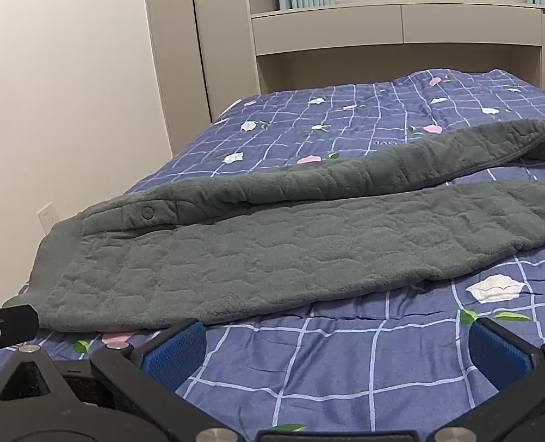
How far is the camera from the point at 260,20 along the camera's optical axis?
177.4 centimetres

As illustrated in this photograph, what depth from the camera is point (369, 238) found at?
16.71 inches

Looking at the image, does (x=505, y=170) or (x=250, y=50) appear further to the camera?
(x=250, y=50)

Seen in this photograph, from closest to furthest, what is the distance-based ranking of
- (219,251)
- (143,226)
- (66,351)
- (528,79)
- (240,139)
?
(66,351), (219,251), (143,226), (240,139), (528,79)

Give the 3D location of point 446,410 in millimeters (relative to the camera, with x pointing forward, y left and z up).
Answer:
(228, -110, -126)

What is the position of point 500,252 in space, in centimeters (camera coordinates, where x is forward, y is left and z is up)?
(34.8, -21.9, -3.1)

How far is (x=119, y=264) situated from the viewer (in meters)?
0.448

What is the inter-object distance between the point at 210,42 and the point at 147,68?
353mm

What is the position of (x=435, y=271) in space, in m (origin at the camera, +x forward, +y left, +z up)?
(0.353, -0.150, -0.048)

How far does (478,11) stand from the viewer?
148.9 cm

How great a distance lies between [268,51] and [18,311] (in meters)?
1.874

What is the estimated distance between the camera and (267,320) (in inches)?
14.04

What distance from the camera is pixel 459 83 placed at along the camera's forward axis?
1.086m

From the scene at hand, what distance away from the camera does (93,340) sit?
0.360 m

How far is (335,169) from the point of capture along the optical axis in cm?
53.2

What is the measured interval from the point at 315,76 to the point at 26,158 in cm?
147.6

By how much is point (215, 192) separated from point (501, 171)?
1.342 ft

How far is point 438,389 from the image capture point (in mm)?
246

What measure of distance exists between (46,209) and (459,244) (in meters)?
1.391

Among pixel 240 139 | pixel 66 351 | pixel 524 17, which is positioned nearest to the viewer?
pixel 66 351

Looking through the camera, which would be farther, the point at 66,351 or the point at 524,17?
the point at 524,17

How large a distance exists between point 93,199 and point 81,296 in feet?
4.308

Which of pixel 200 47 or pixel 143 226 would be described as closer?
pixel 143 226
